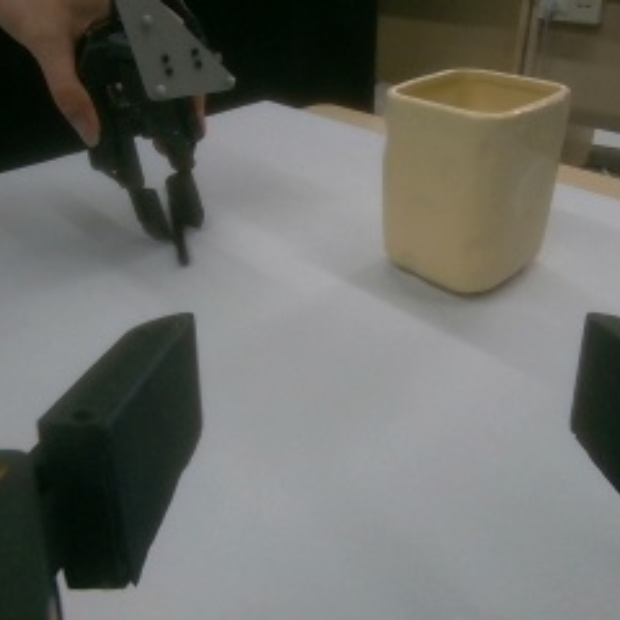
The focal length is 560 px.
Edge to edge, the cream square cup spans 10 centimeters.
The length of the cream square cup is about 14 centimeters.
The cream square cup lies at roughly 28 centimeters from the camera.
